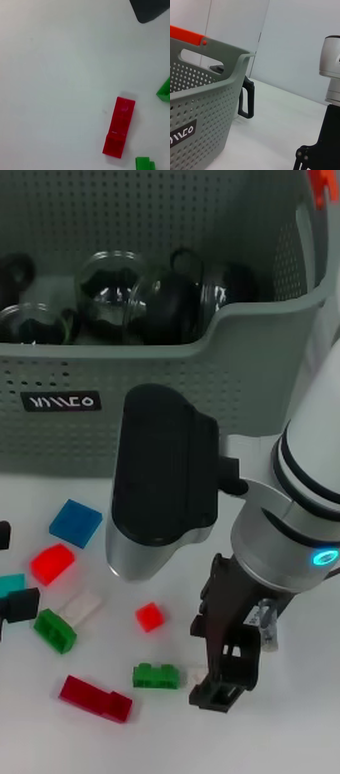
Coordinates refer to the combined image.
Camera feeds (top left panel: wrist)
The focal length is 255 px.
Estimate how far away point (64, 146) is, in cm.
21.9
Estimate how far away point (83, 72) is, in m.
0.23
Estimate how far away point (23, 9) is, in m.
0.25
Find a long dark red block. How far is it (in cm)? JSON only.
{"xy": [119, 127], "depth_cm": 21.1}
